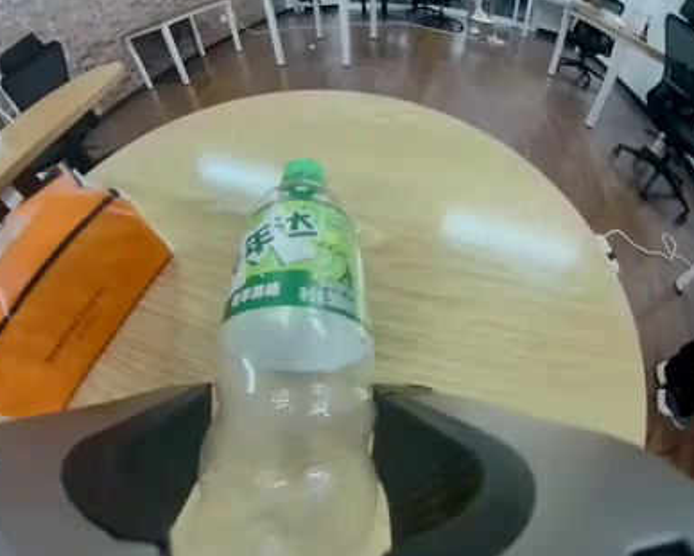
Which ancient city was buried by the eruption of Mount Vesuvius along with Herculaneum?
Pompeii
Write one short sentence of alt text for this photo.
A gripper reaches around a clear plastic bottle on a round wooden table in an office.
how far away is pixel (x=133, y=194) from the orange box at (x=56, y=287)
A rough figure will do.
about 6 inches
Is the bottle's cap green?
Yes, it's green.
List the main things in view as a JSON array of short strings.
["plastic bottle", "orange pack", "round wooden table", "office chairs", "white-legged desks", "white cable", "brick wall", "gripper jaws"]
